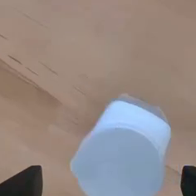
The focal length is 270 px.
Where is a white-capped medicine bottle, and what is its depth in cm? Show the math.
Position in the image: (121, 164)
Edges: (88, 133), (163, 176)
Apparent span = √((163 - 88)² + (176 - 133)²) = 86 px
Actual span ≈ 3.6 cm
Depth = focal length · actual span / apparent span = 270 · 3.6 / 86 = 11.3 cm
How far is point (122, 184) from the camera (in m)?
0.116
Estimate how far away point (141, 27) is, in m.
0.179
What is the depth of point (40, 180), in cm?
10.3
